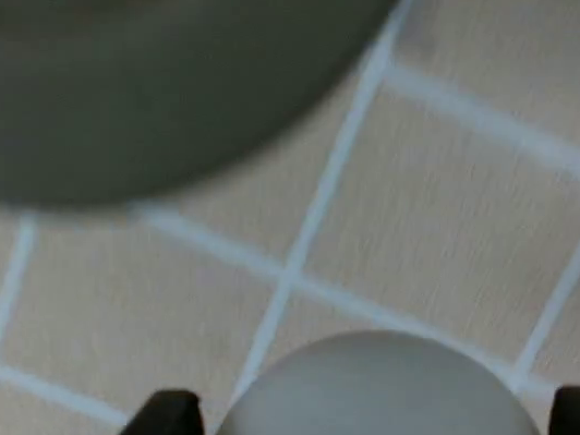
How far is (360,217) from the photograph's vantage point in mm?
180

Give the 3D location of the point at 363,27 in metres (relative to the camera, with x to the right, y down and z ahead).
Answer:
(0.006, -0.015, 0.080)

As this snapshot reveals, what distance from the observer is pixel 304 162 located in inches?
7.00

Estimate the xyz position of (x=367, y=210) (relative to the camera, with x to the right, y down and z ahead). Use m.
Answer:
(0.014, -0.001, 0.180)

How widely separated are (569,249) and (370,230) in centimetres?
3.7

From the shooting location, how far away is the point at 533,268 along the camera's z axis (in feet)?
0.594

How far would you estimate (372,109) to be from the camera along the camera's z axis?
0.173 meters

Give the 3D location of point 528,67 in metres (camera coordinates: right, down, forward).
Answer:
(0.041, -0.026, 0.168)

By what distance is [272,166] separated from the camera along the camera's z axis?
7.02 inches

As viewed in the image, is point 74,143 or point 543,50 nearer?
point 74,143

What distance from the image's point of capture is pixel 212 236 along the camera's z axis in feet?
0.604

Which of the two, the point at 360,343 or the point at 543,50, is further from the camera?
the point at 543,50

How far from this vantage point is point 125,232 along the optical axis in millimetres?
185

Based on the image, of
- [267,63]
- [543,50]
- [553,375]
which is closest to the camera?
[267,63]

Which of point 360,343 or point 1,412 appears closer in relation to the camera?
point 360,343

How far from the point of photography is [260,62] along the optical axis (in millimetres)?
81

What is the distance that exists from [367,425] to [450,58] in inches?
3.36

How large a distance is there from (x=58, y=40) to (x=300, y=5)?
0.066 feet

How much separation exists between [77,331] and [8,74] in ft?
0.381

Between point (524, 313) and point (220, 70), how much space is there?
118 millimetres

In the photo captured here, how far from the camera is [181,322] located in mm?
191

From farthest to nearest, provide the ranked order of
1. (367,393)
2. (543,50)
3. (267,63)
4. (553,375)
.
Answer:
(553,375), (543,50), (367,393), (267,63)

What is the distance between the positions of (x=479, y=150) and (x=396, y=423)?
0.272 ft
